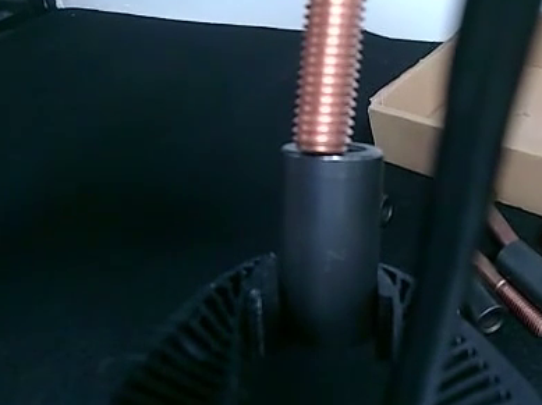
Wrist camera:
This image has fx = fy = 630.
Prompt: How much is the width of the dark sleeve? Report lengths in mm.
Response: The breadth of the dark sleeve is about 19 mm.

Prompt: Along whichever side is longest, how long is the dark sleeve? Report lengths in mm.
Response: From one end to the other, the dark sleeve is roughly 35 mm.

